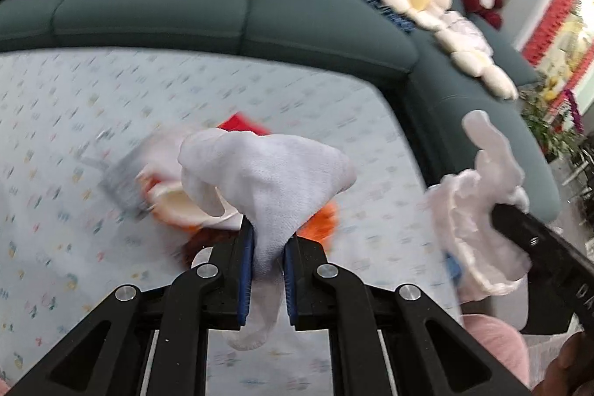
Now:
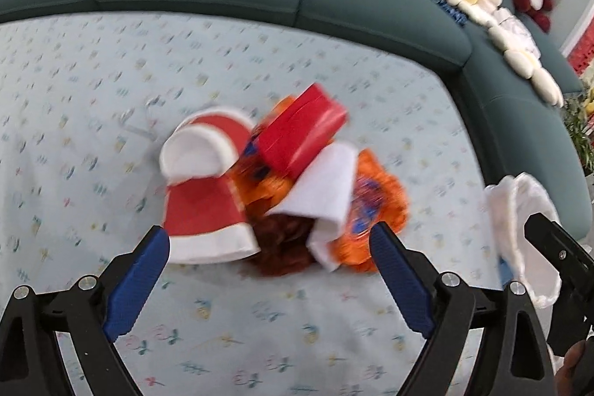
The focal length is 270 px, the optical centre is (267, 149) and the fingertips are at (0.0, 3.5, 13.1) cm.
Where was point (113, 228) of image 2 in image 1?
[76, 248]
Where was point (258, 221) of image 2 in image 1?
[196, 235]
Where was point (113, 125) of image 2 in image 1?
[71, 158]
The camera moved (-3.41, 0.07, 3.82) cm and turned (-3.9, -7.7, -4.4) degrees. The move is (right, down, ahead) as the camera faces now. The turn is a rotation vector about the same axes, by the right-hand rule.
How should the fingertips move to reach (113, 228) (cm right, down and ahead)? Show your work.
In image 1: (76, 248)
Lens distortion: too large to triangulate
Depth by eye ≈ 21.8 cm
Right of the camera ≈ -14.5 cm
Down from the camera ≈ 7.4 cm
From the fingertips = (right, down, depth) - fingertips = (-14.5, 7.4, 21.8) - (0.0, 3.5, 13.1) = (-14.5, 3.9, 8.7) cm
Between the fingers? no
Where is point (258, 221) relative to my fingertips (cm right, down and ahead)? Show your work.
In image 1: (196, 235)
Lens distortion: too large to triangulate
Depth by eye ≈ 21.4 cm
Right of the camera ≈ -0.7 cm
Down from the camera ≈ 5.9 cm
From the fingertips = (right, down, depth) - fingertips = (-0.7, 5.9, 21.4) - (0.0, 3.5, 13.1) = (-0.7, 2.4, 8.3) cm
Between the fingers? no
